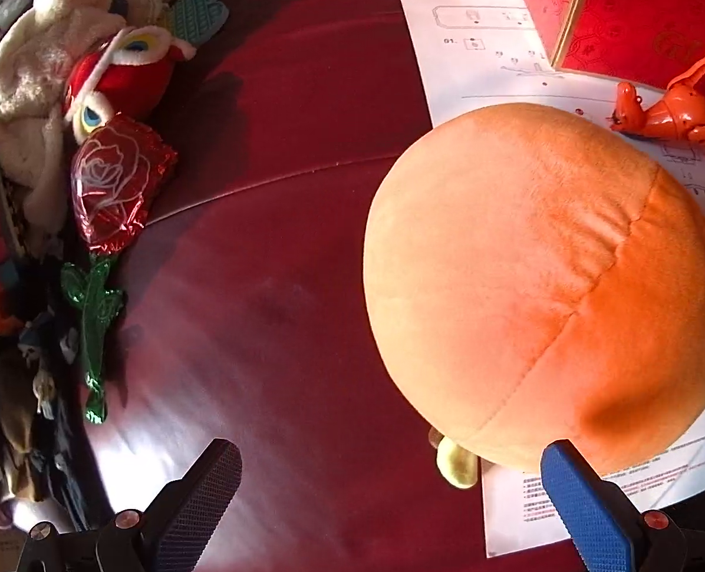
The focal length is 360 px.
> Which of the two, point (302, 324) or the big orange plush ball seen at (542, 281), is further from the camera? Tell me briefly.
Point (302, 324), by depth.
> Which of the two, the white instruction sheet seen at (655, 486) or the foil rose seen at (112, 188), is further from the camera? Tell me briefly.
The foil rose, by depth.
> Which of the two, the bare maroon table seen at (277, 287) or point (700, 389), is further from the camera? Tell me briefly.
The bare maroon table seen at (277, 287), by depth.
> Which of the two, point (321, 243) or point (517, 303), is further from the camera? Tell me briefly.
Point (321, 243), by depth.
